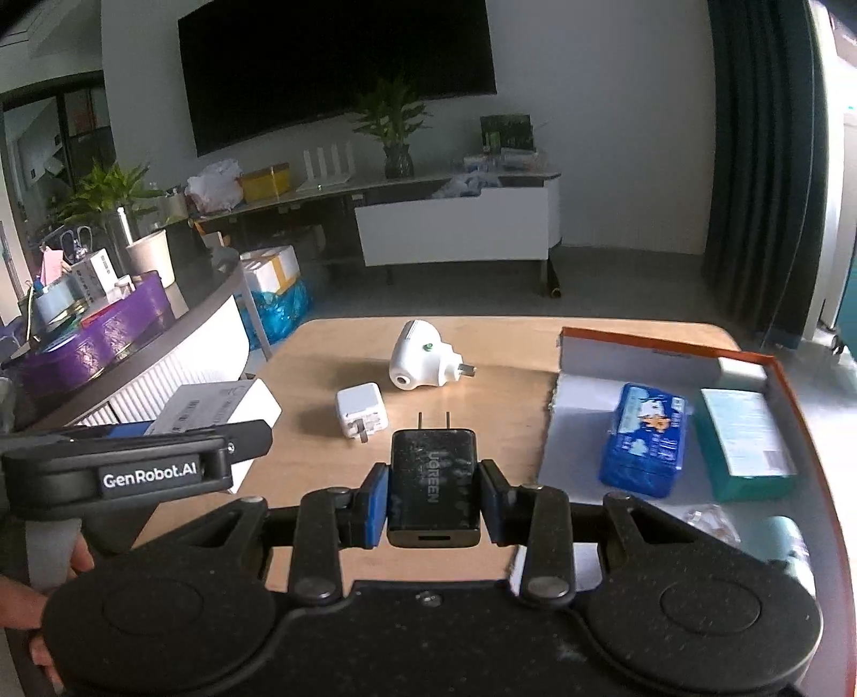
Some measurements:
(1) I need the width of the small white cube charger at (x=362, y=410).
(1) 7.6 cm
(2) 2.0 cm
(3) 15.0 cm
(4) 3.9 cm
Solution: 4
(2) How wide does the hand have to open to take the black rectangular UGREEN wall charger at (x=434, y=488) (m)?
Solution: 0.026 m
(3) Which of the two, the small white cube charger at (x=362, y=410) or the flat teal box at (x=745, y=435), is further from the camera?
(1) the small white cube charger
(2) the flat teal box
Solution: 1
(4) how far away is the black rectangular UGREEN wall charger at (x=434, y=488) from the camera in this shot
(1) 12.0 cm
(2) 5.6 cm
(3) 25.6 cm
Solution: 1
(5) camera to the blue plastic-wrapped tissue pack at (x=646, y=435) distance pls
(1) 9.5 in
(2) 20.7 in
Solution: 1
